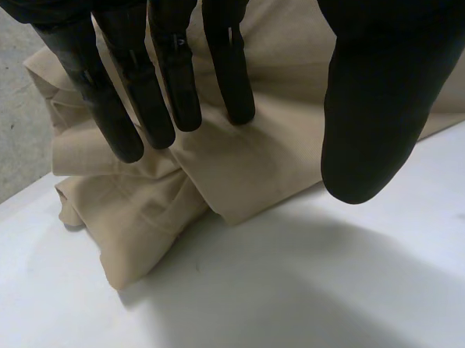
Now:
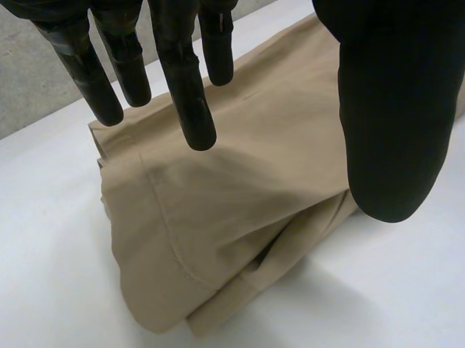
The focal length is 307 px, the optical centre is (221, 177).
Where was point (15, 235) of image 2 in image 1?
out of view
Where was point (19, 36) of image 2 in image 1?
[31, 87]
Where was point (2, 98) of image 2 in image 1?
[17, 150]
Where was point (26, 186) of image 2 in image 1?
[25, 239]
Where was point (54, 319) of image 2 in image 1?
out of view
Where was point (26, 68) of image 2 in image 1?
[39, 117]
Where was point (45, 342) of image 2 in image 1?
out of view
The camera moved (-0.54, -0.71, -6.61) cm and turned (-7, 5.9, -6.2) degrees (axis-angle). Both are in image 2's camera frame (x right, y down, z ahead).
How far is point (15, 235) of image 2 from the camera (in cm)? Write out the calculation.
Match in image 1: out of view, so can't triangulate
Estimated depth ~ 28.1 cm
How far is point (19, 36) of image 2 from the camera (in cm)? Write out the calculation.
Match in image 1: (31, 87)
Lens distortion: small
Corrected for the turn = (31, 87) rotated by (7, -5.9, 6.2) degrees = (-13, 11)
Parallax in x = -13 - 19 = -32 px
Pixels from centre = -13 - 221 = -234 px
Depth = (focal length * move right - pixels from centre * move ahead) / parallax = (307 * (-0.54) - (-234) * (-6.61)) / (-32) = (-165.78 - 1546.74) / (-32) = -1712.52 / (-32) = 53.5 cm
